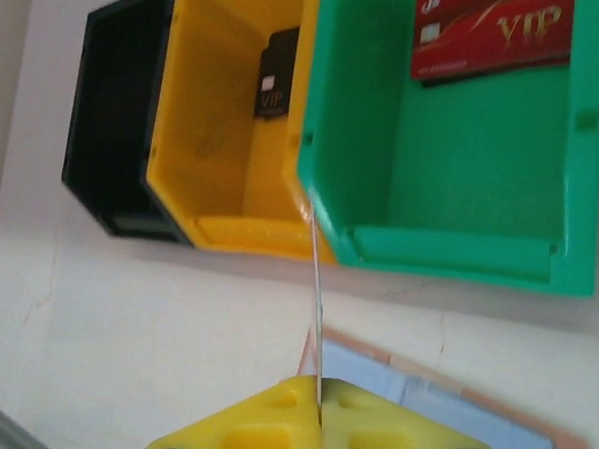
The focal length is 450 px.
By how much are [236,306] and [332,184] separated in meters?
0.15

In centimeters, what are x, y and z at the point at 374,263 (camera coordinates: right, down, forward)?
(3.8, 2.0, 22.9)

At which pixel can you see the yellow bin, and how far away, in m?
[220,183], 0.320 m

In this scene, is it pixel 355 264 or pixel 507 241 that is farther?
pixel 355 264

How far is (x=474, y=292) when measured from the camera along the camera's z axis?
231 millimetres

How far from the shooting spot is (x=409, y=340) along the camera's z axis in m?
0.25

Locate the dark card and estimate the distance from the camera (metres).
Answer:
[279, 62], 0.328 metres

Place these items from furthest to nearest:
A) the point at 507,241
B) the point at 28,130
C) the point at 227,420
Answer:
the point at 28,130 → the point at 507,241 → the point at 227,420

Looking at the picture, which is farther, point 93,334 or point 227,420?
point 93,334

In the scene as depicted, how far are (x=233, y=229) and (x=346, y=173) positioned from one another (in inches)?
3.48

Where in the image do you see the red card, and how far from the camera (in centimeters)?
[496,22], 23.1 centimeters

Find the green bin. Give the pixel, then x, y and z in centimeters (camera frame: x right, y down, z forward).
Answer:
(467, 252), at (7.3, 1.2, 19.4)

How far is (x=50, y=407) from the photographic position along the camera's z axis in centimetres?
48.5

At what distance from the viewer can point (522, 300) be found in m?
0.22

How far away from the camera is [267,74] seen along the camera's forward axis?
0.33 m

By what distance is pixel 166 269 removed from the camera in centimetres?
39.3

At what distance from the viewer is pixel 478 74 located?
240 mm

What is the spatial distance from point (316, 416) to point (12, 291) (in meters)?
0.64

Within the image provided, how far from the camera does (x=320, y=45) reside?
21.6cm

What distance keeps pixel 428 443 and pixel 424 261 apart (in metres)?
0.15

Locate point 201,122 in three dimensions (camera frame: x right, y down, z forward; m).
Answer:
(-0.065, -0.068, 0.307)
